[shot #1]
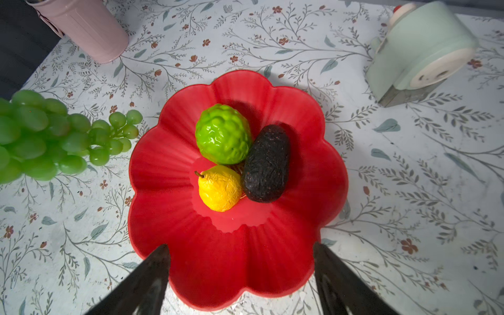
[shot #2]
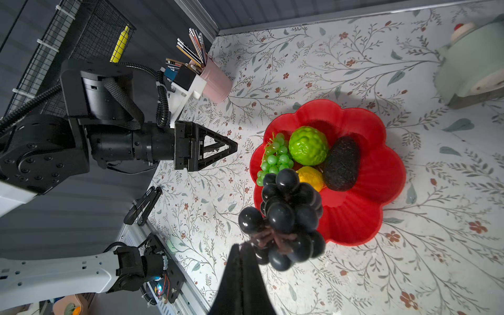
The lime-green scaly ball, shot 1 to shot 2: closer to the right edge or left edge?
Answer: right edge
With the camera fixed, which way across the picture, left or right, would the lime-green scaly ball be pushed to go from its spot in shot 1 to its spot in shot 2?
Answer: right
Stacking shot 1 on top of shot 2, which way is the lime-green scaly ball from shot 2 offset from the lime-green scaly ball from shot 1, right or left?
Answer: right
